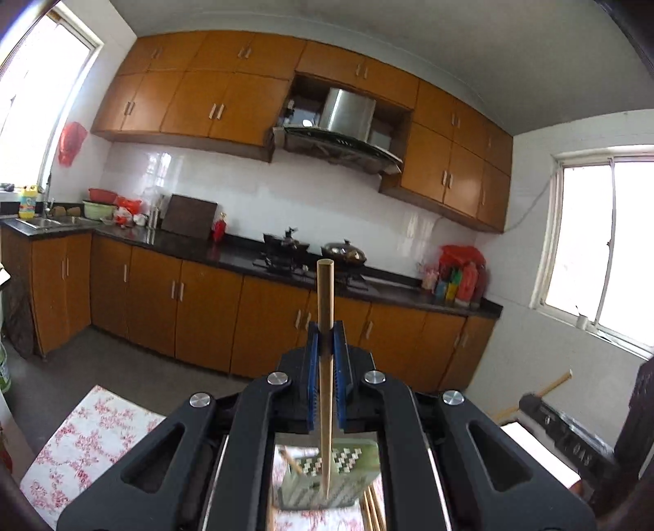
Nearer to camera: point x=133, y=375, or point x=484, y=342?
Point x=133, y=375

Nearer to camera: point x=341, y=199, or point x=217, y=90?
Point x=217, y=90

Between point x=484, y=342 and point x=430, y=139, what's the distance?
1.62 meters

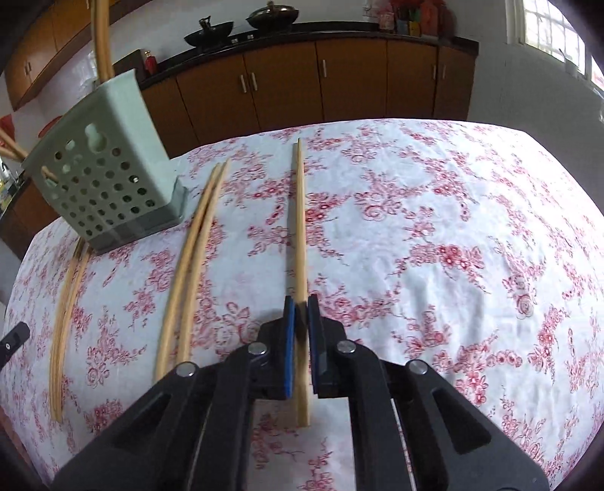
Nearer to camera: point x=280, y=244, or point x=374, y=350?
Point x=374, y=350

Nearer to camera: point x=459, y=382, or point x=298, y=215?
Point x=459, y=382

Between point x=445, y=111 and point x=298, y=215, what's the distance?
1.70 meters

